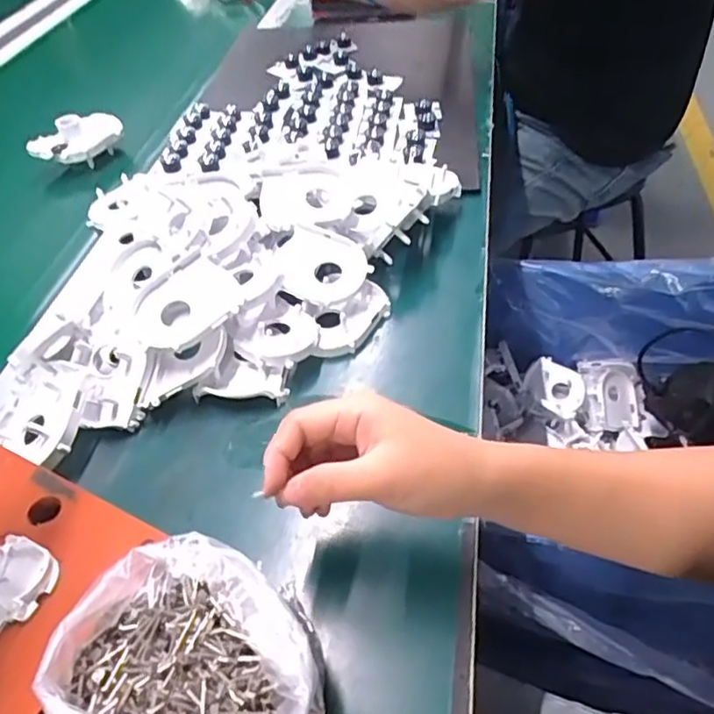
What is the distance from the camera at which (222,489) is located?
42.4 centimetres

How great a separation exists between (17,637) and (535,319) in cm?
68.8

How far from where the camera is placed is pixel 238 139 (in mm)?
720

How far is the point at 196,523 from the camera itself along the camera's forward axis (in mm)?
405

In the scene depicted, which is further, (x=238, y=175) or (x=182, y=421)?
(x=238, y=175)

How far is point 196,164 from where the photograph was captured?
681 millimetres

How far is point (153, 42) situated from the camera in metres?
1.270

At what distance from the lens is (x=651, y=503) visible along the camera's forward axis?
34.0 cm

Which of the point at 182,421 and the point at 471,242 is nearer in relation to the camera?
the point at 182,421

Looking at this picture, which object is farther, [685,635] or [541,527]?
[685,635]

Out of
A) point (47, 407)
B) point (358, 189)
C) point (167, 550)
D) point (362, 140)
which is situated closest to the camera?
point (167, 550)

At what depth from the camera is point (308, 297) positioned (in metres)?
0.508

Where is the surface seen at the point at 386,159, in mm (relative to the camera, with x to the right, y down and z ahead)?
(32, -214, 677)

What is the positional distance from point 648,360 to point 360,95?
1.665 feet

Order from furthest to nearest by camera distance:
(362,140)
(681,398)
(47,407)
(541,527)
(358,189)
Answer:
1. (681,398)
2. (362,140)
3. (358,189)
4. (47,407)
5. (541,527)

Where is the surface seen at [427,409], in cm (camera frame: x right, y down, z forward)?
(5.2, 3.8, 45.8)

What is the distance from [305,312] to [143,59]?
107.8 centimetres

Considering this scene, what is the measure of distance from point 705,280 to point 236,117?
588 millimetres

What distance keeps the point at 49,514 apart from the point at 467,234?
16.84 inches

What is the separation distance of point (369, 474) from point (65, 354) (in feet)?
0.938

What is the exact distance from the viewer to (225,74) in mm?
1244

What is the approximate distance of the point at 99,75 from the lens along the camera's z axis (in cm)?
137.1

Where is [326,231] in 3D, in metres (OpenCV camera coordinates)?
(-0.026, -0.107, 0.534)
